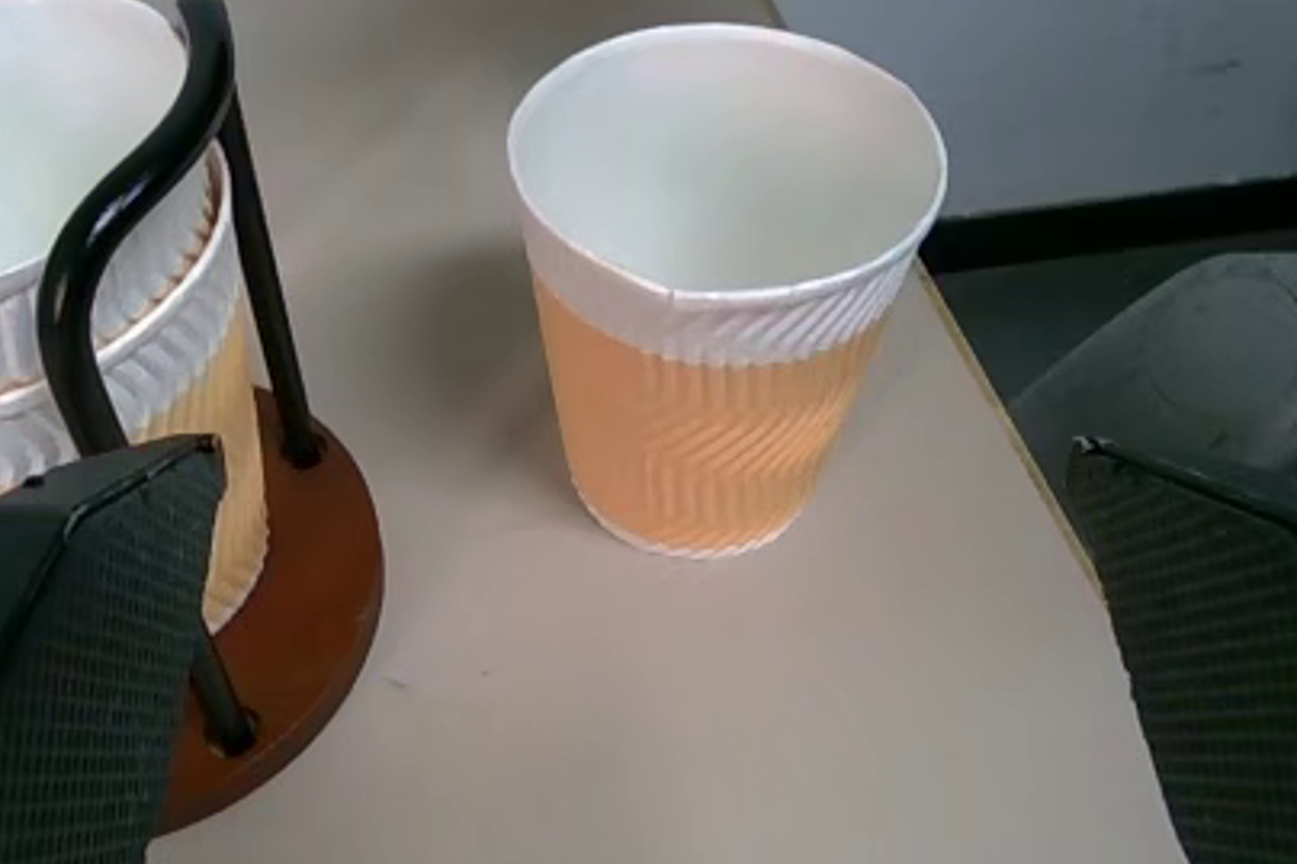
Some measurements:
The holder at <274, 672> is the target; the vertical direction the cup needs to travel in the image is down.
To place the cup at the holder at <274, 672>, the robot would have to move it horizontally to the left in the image.
